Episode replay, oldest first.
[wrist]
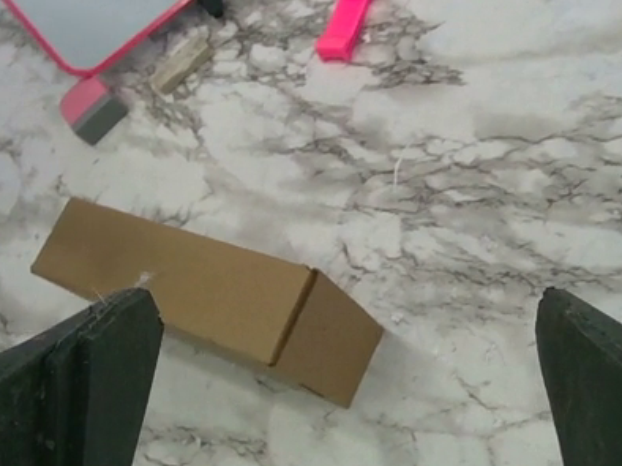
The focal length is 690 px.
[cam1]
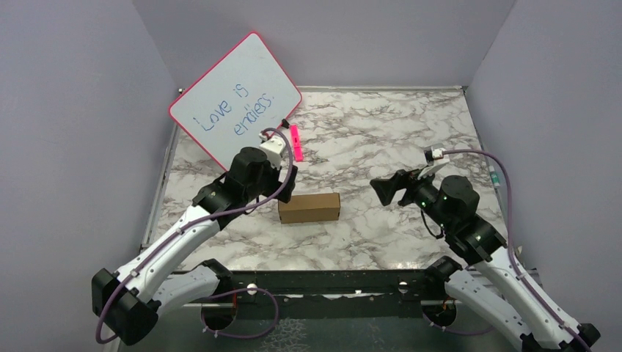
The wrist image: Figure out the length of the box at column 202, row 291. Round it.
8 inches
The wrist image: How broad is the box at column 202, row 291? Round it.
2 inches
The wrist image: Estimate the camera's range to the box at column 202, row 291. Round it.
13 inches
